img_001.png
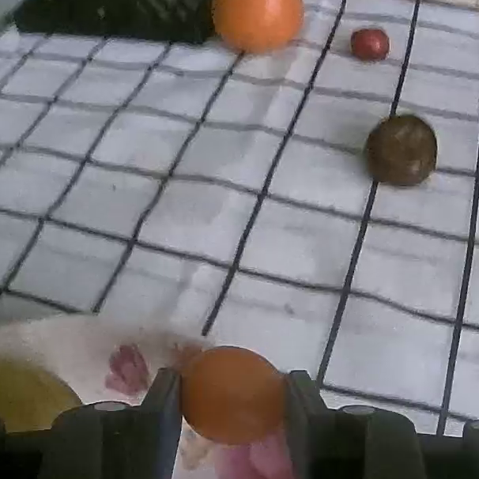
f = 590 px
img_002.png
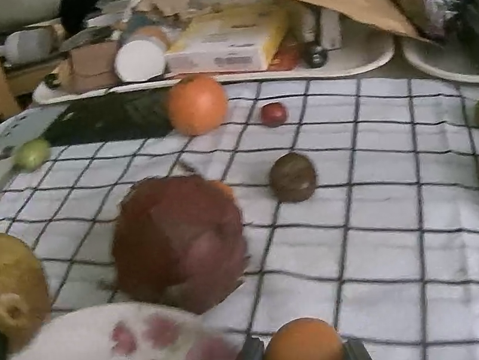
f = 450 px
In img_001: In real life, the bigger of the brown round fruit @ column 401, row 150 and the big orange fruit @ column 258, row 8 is the big orange fruit.
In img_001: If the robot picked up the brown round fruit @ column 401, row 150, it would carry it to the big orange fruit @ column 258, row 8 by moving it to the left in the frame.
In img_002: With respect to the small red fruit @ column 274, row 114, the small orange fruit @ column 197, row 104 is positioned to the left in the frame.
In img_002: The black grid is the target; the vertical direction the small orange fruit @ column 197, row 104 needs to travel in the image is down.
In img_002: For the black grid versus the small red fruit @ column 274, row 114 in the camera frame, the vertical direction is down.
